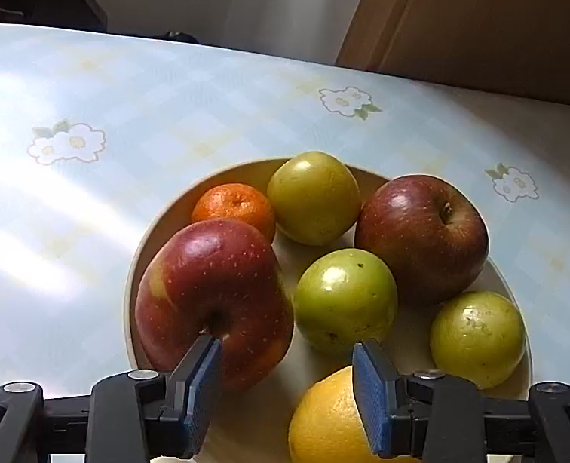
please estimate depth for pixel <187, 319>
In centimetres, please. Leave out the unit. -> 19.1
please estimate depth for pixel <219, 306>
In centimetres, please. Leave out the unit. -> 19.5
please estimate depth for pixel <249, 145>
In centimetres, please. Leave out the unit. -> 33.7
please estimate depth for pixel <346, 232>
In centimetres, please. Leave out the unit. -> 29.6
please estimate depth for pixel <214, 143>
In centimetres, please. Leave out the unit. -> 33.0
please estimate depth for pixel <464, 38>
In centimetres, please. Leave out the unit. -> 45.2
